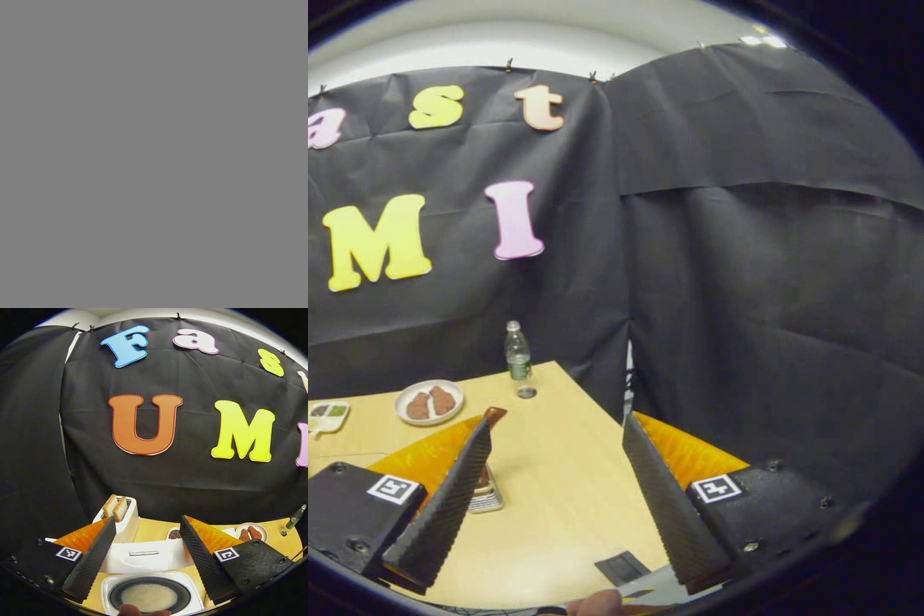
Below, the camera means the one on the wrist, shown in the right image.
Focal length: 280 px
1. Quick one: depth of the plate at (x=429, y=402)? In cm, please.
The plate at (x=429, y=402) is at a depth of 56 cm.
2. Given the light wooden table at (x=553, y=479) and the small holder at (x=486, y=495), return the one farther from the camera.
Of the light wooden table at (x=553, y=479) and the small holder at (x=486, y=495), the one sitting further away is the light wooden table.
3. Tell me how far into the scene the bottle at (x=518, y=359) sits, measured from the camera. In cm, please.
The bottle at (x=518, y=359) lies at roughly 63 cm from the camera.
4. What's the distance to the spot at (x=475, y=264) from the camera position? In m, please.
The range from the camera to the spot at (x=475, y=264) is 0.78 m.
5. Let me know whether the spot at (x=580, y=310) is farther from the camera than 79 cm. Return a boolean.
True
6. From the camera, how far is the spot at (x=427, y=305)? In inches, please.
The camera is separated from the spot at (x=427, y=305) by 28 in.
